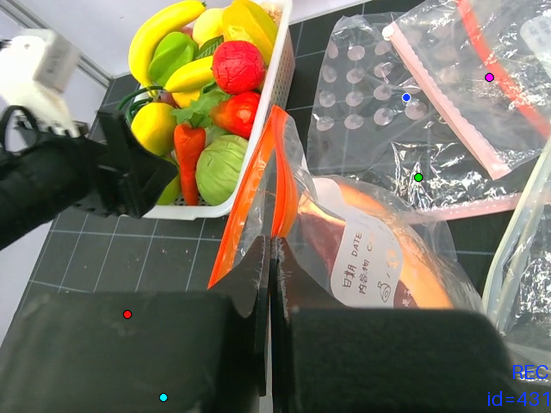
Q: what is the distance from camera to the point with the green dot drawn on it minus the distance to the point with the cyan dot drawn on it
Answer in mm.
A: ~355 mm
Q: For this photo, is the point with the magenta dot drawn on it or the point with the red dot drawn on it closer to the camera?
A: The point with the red dot drawn on it
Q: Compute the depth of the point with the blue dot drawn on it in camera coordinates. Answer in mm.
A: ~438 mm
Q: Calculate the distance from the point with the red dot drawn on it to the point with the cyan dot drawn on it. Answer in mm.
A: ~9 mm
